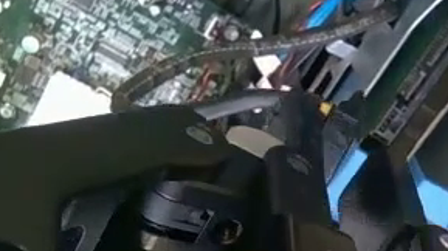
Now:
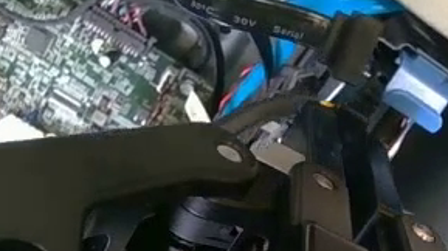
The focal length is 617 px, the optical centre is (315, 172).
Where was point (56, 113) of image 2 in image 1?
[103, 67]
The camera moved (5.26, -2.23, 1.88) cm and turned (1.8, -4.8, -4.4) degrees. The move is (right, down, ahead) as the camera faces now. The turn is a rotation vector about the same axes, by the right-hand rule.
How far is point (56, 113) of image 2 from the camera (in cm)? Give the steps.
Match in image 1: (103, 67)
Lens distortion: small
With the camera's turn undone = (103, 67) rotated by (-1.8, 4.8, 4.4) degrees = (168, 76)
Parallax in x = 168 - 56 = 112 px
Pixels from centre = 168 - 315 = -147 px
Depth = (focal length * move right - pixels from centre * move ahead) / parallax = (617 * 5.26 - (-147) * 1.88) / 112 = (3245.42 - (-276.36)) / 112 = 3521.78 / 112 = 31.4 cm
